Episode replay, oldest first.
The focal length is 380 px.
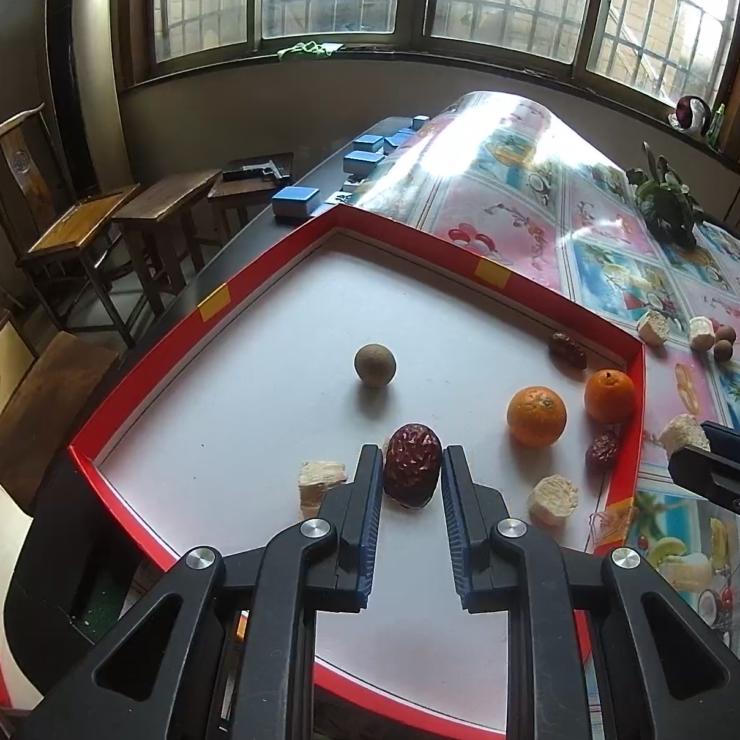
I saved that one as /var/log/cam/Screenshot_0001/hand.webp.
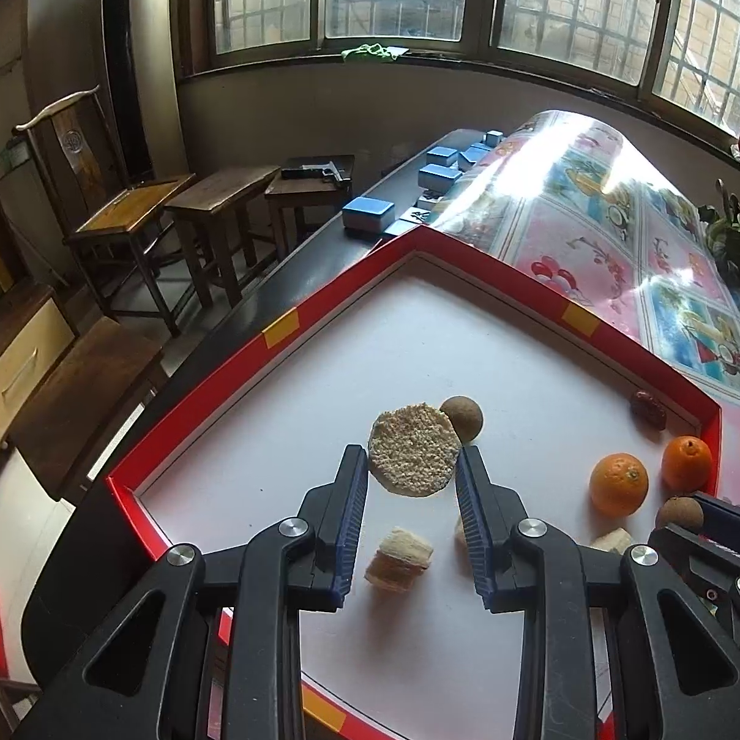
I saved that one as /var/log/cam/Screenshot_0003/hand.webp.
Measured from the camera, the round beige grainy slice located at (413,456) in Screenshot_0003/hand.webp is 4.5 inches away.
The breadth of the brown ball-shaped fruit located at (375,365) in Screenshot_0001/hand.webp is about 0.8 inches.
